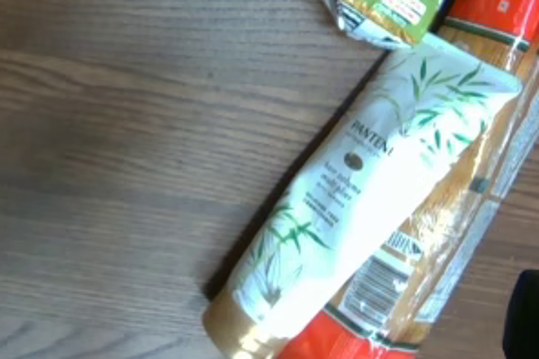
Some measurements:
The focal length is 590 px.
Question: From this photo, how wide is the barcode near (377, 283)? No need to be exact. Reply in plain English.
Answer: From the image, the width of the barcode near (377, 283) is estimated at 1 in.

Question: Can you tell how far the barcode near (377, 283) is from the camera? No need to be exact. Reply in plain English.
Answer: The distance between the camera and the barcode near (377, 283) comes out to 13 in.

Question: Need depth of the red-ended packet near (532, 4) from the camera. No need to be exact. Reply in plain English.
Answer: Measured from the camera, the red-ended packet near (532, 4) is 12 in away.

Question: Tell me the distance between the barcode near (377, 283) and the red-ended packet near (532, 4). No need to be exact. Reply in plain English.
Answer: Measured in 3D, the distance from the barcode near (377, 283) to the red-ended packet near (532, 4) is 7 in.

